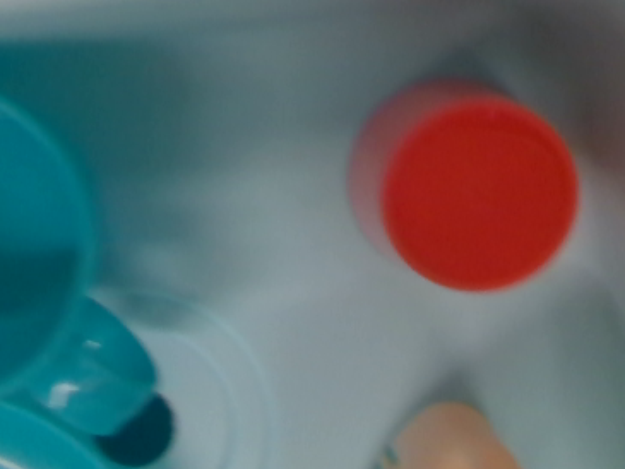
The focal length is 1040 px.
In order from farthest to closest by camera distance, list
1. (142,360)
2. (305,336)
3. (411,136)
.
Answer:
(305,336)
(142,360)
(411,136)

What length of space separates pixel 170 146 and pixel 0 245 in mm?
41

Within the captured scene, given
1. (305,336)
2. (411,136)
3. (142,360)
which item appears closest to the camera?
(411,136)

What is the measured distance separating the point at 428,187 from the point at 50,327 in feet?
0.249

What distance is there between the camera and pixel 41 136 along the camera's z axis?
0.173m

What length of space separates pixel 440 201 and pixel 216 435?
0.090m

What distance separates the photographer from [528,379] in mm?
221

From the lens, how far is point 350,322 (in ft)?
0.722

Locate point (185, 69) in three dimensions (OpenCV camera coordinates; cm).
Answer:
(-2.6, -3.4, 21.2)

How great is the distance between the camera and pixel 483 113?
0.159 metres

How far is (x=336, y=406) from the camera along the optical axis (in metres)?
0.223

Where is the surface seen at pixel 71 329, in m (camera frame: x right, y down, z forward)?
(-0.042, 0.016, 0.182)

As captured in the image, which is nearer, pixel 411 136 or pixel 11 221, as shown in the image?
pixel 411 136

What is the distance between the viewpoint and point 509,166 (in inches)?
6.30

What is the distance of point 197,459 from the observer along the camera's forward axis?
22.7 cm

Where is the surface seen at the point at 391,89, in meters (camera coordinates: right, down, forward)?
(0.016, -0.030, 0.212)

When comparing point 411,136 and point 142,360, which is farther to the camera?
point 142,360

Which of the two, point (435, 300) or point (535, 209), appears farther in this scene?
point (435, 300)

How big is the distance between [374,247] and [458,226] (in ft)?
0.186

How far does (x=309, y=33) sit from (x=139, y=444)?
94mm

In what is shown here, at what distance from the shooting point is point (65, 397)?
0.608 ft

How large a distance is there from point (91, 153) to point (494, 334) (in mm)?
92

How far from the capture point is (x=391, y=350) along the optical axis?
0.221 m
